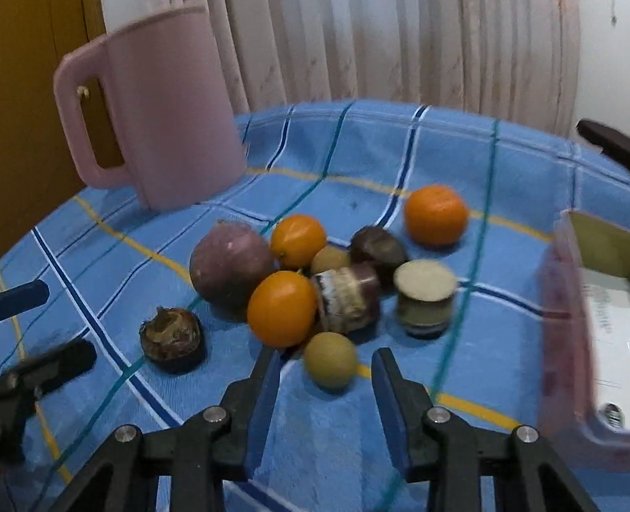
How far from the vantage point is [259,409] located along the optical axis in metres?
0.082

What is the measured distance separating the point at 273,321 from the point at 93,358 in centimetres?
9.6

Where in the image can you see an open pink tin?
(627,332)

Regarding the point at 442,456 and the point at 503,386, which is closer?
the point at 442,456

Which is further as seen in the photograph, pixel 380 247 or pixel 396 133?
pixel 396 133

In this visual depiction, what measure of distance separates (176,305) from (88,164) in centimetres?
20.1

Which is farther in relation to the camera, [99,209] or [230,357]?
[99,209]

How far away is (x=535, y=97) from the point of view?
128.7 centimetres

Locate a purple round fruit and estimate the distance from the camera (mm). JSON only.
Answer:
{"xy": [231, 273], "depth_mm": 159}

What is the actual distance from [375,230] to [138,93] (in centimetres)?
25.4

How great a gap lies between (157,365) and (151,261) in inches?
4.26

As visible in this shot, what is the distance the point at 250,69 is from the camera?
0.787 m

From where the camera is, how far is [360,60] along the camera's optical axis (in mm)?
939

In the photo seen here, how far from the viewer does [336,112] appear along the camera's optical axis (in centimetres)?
30.8

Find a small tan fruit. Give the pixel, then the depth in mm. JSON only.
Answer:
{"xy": [330, 366], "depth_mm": 128}

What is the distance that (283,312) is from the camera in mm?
144

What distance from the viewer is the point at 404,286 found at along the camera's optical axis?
0.481 feet

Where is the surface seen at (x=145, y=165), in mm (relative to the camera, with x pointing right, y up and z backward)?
(-177, 97, -275)

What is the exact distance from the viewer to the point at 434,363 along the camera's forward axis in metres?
0.138

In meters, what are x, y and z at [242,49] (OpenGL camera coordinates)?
(-0.218, 0.622, -0.743)
